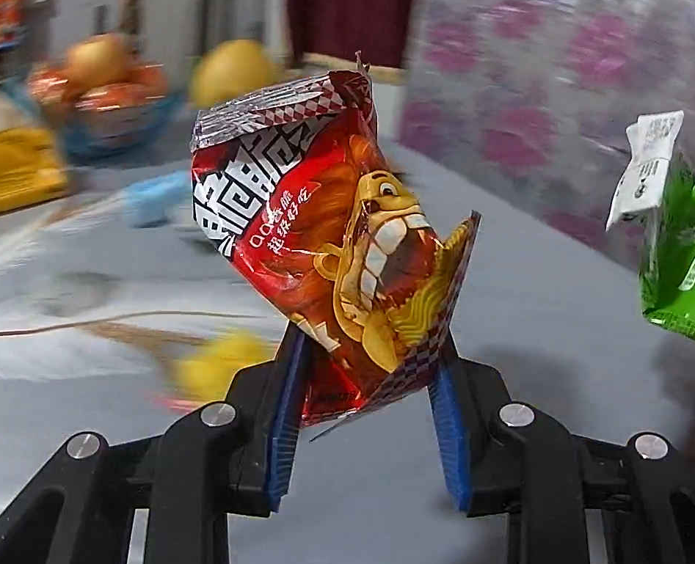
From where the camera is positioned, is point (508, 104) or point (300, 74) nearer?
point (508, 104)

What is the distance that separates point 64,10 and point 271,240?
2.495 metres

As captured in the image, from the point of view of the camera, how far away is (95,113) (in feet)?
1.443

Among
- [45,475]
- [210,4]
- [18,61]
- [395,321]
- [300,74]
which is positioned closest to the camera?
[45,475]

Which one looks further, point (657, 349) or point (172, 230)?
point (172, 230)

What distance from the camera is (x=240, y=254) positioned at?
0.106 meters

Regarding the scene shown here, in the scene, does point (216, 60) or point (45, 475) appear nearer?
point (45, 475)

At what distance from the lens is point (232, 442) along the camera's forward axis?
0.255ft

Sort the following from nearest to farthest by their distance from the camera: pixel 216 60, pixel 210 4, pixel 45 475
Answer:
pixel 45 475, pixel 216 60, pixel 210 4

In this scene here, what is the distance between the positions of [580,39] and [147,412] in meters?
0.628

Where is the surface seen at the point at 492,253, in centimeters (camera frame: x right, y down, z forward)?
(13.4, -2.5, 40.4)

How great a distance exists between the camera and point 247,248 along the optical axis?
106mm

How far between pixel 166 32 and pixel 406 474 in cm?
239.5

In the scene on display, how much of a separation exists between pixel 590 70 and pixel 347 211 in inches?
22.05

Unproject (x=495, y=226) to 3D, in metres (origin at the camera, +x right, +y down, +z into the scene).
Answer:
(0.152, -0.054, 0.445)

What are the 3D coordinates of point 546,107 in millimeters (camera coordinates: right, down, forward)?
(282, -241, 560)

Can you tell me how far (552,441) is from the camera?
0.071 meters

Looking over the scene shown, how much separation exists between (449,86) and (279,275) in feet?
2.282

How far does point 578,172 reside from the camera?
0.549 m

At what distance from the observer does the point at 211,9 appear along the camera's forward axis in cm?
197.1

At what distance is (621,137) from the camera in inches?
18.78

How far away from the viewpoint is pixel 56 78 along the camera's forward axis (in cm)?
42.3

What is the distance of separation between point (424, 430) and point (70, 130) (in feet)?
1.609
